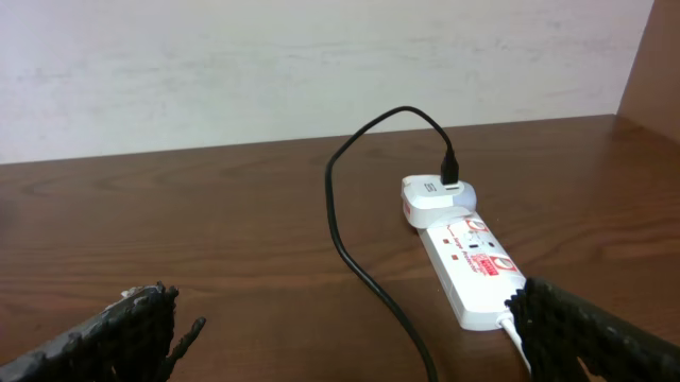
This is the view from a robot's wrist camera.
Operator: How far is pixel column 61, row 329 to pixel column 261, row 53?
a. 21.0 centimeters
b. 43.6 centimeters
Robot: b
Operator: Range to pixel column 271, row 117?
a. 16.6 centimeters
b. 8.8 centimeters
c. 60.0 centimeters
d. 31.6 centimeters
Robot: c
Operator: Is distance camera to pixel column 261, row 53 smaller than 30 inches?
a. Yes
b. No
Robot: a
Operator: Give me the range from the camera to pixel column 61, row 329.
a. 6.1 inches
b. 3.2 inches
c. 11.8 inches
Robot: c
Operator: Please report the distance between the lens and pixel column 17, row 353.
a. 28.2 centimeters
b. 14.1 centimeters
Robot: a
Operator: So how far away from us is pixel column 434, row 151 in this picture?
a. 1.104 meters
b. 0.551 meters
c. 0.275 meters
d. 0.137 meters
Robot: b
